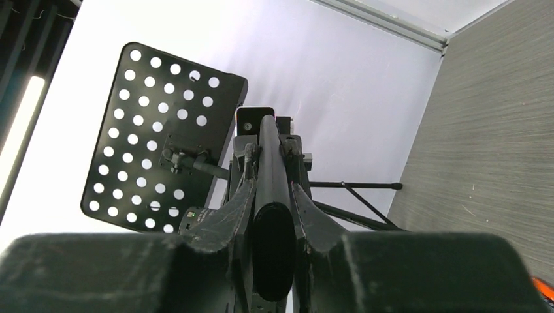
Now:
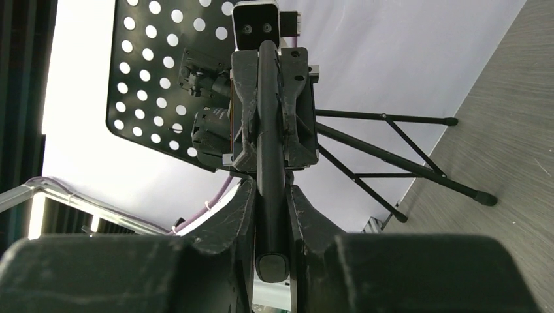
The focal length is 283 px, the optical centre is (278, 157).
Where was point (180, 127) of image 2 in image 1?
[158, 205]
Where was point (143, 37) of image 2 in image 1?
[130, 125]
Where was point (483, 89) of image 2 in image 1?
[415, 157]
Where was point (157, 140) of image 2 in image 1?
[133, 219]
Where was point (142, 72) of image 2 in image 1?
[125, 154]
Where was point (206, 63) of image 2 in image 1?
[186, 145]
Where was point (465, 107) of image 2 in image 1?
[406, 173]
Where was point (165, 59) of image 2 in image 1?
[149, 142]
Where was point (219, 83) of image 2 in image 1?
[200, 161]
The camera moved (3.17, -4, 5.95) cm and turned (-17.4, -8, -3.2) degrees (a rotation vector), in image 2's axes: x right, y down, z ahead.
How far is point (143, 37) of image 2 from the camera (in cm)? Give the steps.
Same point in image 1: (130, 125)
Lens distortion: small
With the camera's turn undone = (130, 125) rotated by (17.4, 8, 3.2) degrees = (172, 29)
Parallax in x = 172 - 143 = 29 px
Pixels from centre = 172 - 278 = -106 px
Depth = (focal length × move right - pixels from centre × move ahead) / parallax = (283 × 3.17 - (-106) × 5.95) / 29 = (897.11 - (-630.7)) / 29 = 1527.81 / 29 = 52.7 cm
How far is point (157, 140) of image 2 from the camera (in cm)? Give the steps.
Same point in image 1: (133, 219)
Lens distortion: small
With the camera's turn undone = (133, 219) rotated by (17.4, 8, 3.2) degrees = (181, 124)
Parallax in x = 181 - 157 = 24 px
Pixels from centre = 181 - 278 = -97 px
Depth = (focal length × move right - pixels from centre × move ahead) / parallax = (283 × 3.17 - (-97) × 5.95) / 24 = (897.11 - (-577.15)) / 24 = 1474.26 / 24 = 61.4 cm
